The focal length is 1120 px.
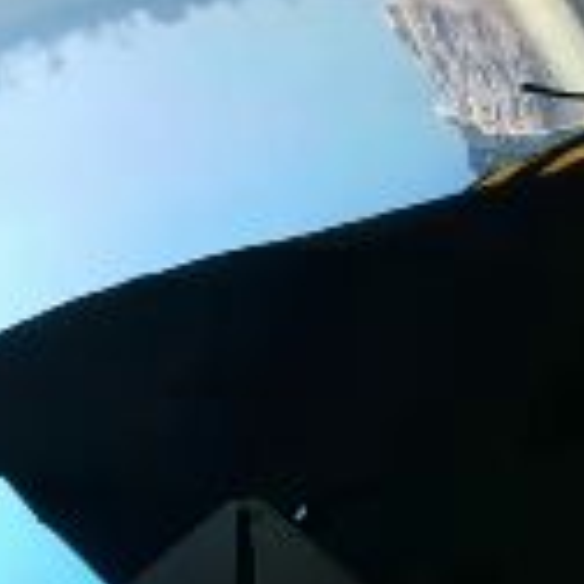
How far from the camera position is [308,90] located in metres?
0.560

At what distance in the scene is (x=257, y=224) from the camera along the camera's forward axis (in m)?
0.536

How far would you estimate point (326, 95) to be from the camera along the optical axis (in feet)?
1.839

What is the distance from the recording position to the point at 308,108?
55.7 cm

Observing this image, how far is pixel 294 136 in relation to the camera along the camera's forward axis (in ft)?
1.808
